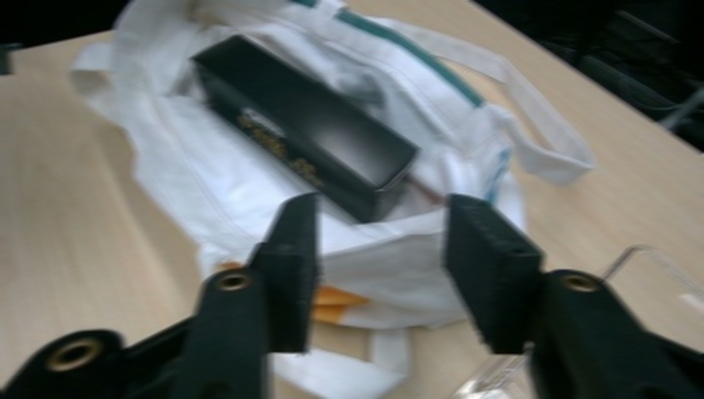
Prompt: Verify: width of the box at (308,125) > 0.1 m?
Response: No.

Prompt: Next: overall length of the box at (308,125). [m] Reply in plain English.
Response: Measured along its longest side, the box at (308,125) is about 0.190 m.

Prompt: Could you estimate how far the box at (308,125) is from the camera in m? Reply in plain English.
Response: The box at (308,125) appears at a camera distance of 0.249 m.

